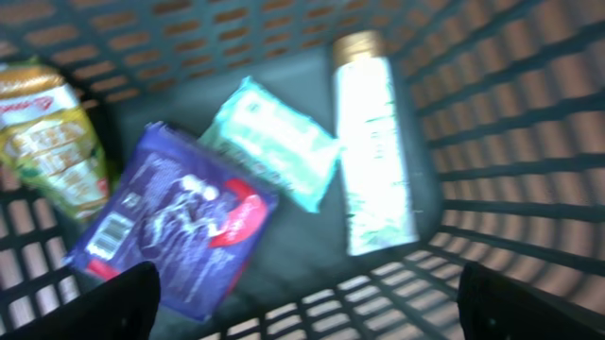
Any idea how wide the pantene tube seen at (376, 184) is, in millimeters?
54
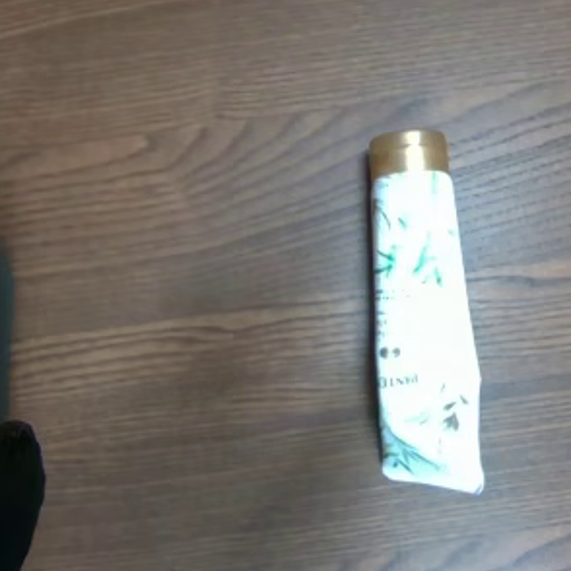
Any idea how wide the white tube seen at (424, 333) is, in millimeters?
54
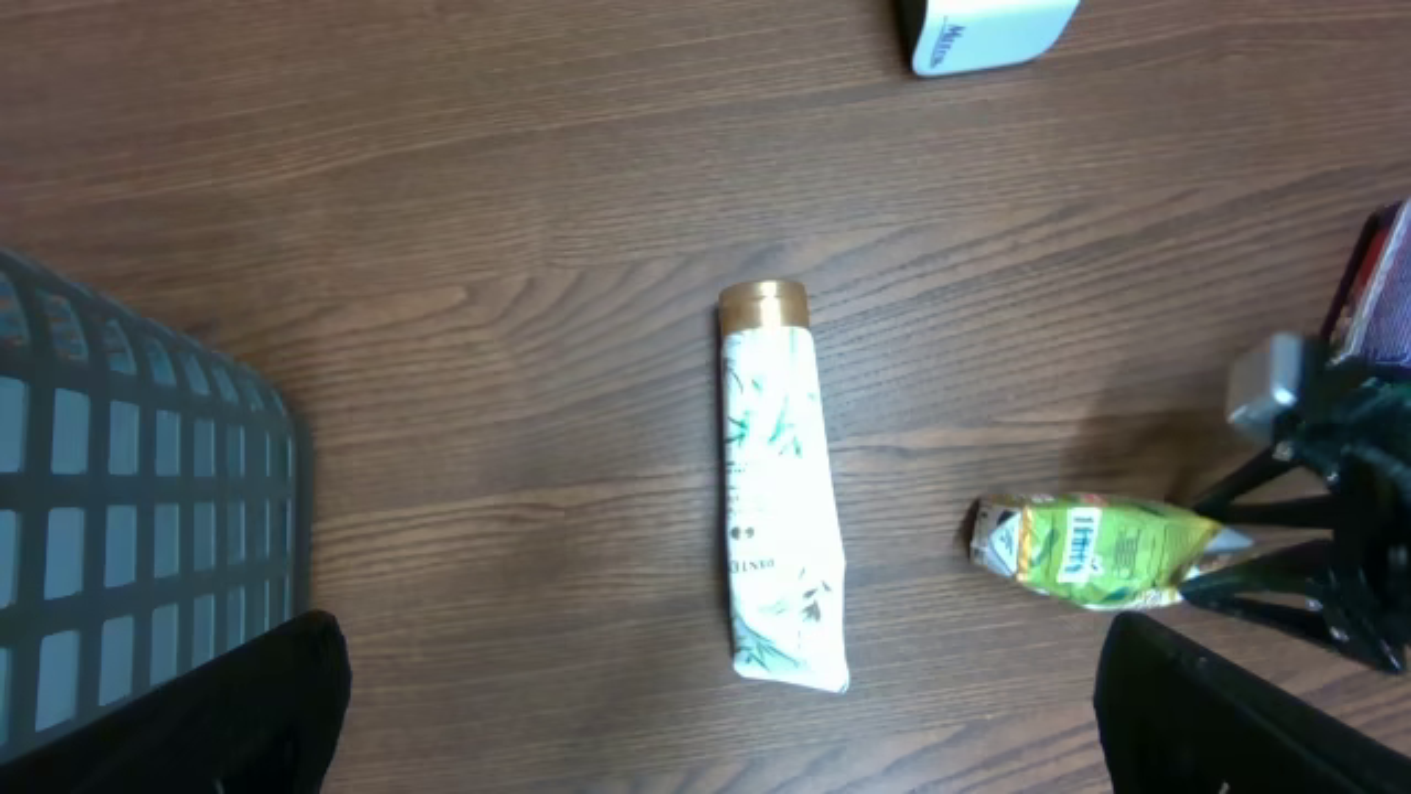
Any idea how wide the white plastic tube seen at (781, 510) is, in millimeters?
53
